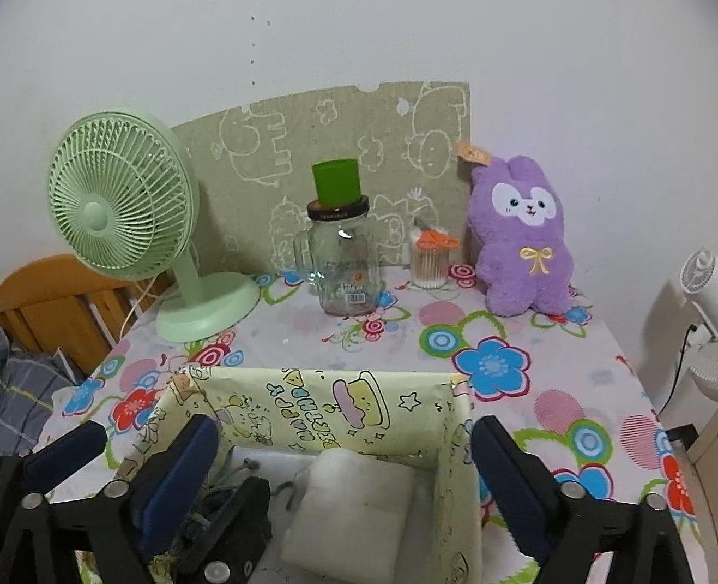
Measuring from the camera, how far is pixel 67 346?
68.8cm

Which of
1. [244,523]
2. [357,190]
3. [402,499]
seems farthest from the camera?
[357,190]

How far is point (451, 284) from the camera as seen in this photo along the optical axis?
466 mm

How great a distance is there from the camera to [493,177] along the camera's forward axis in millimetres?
402

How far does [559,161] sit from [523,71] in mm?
146

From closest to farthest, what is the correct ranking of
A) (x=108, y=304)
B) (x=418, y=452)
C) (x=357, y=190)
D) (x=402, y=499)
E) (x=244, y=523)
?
1. (x=244, y=523)
2. (x=402, y=499)
3. (x=418, y=452)
4. (x=357, y=190)
5. (x=108, y=304)

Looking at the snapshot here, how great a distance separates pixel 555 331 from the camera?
0.353 meters

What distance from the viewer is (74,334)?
66.1 cm

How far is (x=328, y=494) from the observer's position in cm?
18.2

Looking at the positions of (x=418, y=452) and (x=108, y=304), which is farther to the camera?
(x=108, y=304)

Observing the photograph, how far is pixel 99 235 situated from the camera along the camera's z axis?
28.6 centimetres

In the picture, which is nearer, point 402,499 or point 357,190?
point 402,499

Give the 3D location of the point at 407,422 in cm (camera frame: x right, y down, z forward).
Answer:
(3.2, 8.2, 20.2)

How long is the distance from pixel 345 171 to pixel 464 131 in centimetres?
20.6

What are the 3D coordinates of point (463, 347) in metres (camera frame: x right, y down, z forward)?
(0.113, 0.059, 0.348)

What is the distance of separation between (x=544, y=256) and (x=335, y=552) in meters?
0.372

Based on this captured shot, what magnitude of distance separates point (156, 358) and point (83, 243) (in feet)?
0.602

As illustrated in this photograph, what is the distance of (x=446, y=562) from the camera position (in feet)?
0.378

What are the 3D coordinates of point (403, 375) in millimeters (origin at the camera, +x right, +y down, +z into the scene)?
(26, 48, 191)

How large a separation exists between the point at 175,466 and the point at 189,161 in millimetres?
323

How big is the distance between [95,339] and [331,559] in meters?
0.841

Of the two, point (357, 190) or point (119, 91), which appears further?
point (119, 91)

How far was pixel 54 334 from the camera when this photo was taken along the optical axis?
26.39 inches
